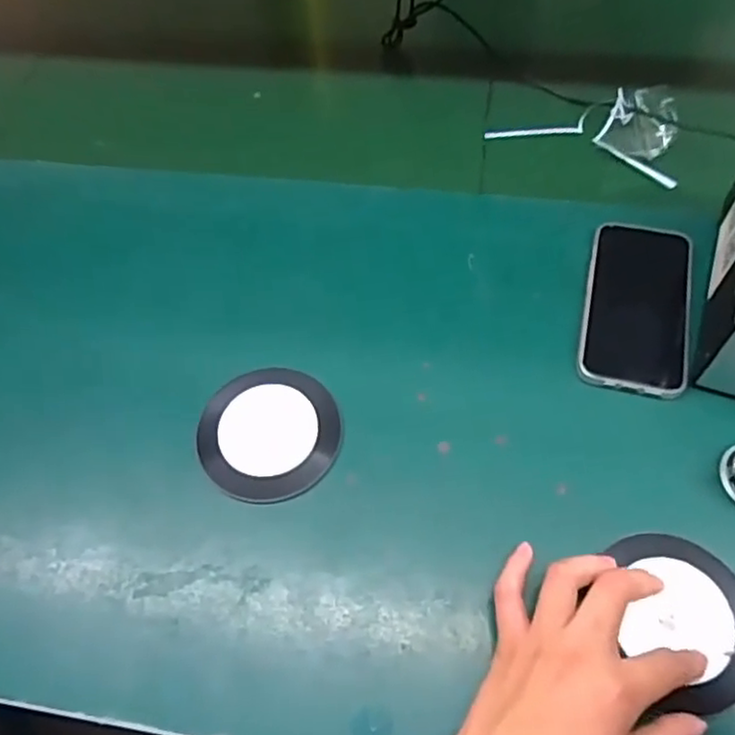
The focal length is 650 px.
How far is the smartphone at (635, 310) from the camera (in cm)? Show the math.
Edge pixels: (649, 228), (629, 391)
Real size across the view ~ 12.3 cm
Apparent size = sqrt((649 - 629)**2 + (391 - 228)**2) = 164 px
Depth = focal length * real size / apparent size = 650 * 12.3 / 164 = 48.8 cm
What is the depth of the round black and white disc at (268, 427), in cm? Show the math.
Edge pixels: (196, 435), (341, 435)
Real size across the view ~ 10.2 cm
Apparent size = 341 - 196 = 145 px
Depth = focal length * real size / apparent size = 650 * 10.2 / 145 = 45.7 cm
